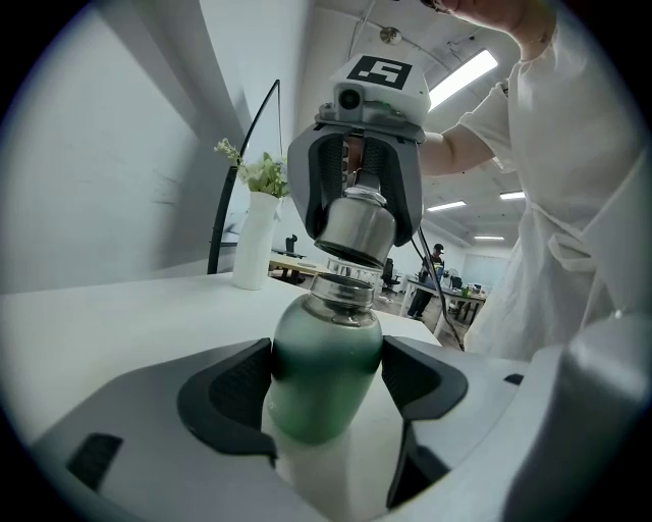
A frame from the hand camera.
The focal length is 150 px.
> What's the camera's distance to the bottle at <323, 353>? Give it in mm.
around 81 millimetres
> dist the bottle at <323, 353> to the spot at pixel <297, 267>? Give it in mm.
around 1235 millimetres
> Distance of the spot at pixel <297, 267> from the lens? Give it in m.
around 1.291 metres
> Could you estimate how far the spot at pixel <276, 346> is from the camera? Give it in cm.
around 9.5 centimetres
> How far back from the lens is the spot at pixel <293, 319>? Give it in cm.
around 9.5 centimetres
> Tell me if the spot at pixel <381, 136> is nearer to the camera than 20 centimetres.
yep
